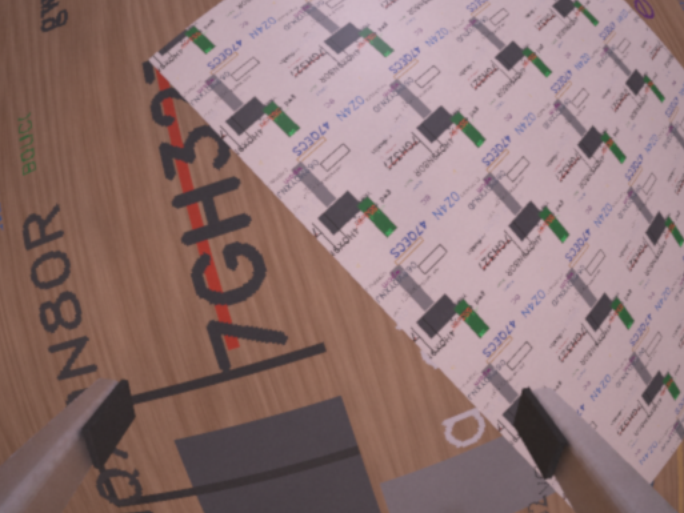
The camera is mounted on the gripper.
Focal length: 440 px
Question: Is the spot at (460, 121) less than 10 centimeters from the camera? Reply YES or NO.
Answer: NO

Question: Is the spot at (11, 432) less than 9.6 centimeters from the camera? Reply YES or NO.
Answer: NO

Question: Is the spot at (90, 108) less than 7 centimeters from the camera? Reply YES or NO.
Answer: NO

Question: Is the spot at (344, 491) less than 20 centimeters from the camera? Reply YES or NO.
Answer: YES

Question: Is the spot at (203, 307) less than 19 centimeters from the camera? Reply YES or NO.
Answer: YES

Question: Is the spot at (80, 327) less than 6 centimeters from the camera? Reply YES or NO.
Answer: NO

